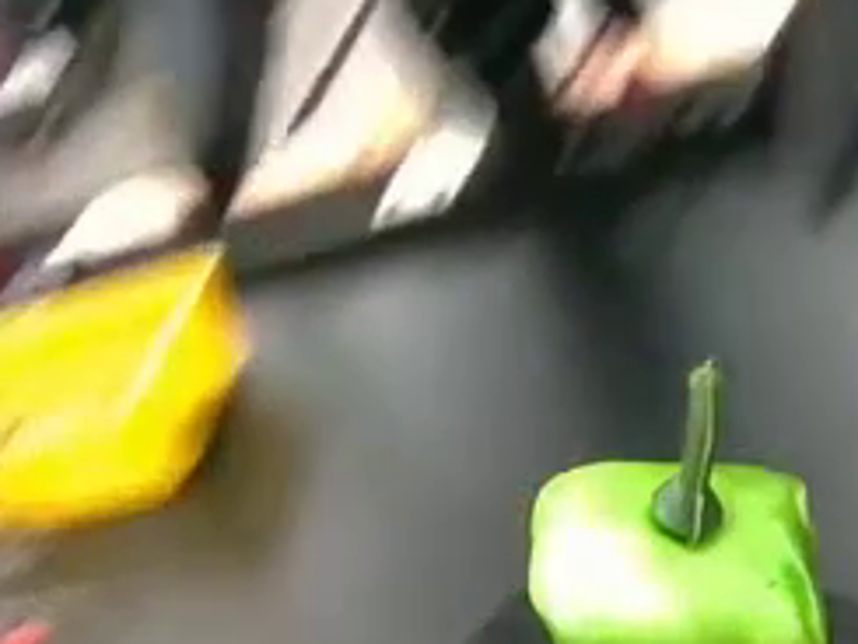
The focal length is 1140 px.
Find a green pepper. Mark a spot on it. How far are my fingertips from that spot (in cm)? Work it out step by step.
Where the fingertips would meet: pixel (682, 640), depth ≈ 11.0 cm
Green pepper: pixel (674, 547), depth ≈ 9.6 cm
Forward = object depth − fingertip depth = 9.6 − 11.0 = -1.4 cm
Right of the fingertips ≈ -0.2 cm
Down from the fingertips ≈ -1.0 cm
Total distance = √(forward² + right² + down²) = √((-1.4)² + (-0.2)² + (-1.0)²) = 1.7 cm
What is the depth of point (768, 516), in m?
0.098
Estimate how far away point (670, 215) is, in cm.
54.6
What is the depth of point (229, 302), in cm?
65.3
